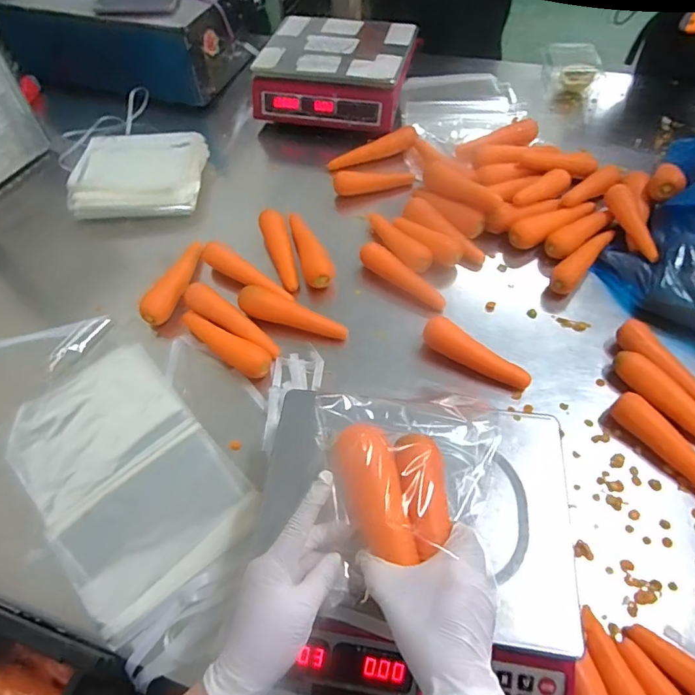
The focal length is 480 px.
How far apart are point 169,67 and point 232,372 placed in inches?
28.27

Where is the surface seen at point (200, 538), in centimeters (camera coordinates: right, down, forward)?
(-17.0, 22.1, 55.0)

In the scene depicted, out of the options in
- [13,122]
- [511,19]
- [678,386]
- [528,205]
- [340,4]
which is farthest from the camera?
[340,4]

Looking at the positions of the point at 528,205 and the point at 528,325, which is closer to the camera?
the point at 528,325

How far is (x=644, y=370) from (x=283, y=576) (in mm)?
534

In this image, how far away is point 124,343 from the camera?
0.716 metres

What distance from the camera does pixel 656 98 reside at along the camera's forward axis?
103.5 centimetres

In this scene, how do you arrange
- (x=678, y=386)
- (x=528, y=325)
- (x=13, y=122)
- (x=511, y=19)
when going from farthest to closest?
(x=511, y=19)
(x=13, y=122)
(x=528, y=325)
(x=678, y=386)

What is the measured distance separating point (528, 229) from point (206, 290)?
510mm

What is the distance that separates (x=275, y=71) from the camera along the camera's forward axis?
939mm

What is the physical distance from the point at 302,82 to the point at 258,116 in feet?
0.381

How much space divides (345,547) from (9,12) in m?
1.292

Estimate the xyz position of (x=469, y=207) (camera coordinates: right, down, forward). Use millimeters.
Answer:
(200, -230, 793)

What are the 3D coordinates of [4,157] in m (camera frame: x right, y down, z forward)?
(-0.660, -0.366, 0.915)

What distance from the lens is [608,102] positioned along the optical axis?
1.024 metres

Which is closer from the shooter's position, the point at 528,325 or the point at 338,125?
the point at 528,325

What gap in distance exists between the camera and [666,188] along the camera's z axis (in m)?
0.777

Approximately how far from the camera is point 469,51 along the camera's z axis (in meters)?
1.283

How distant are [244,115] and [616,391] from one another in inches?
35.96

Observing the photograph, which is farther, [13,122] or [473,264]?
[13,122]

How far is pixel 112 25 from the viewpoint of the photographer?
974 millimetres

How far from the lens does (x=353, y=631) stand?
0.434 meters

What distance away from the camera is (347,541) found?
391mm
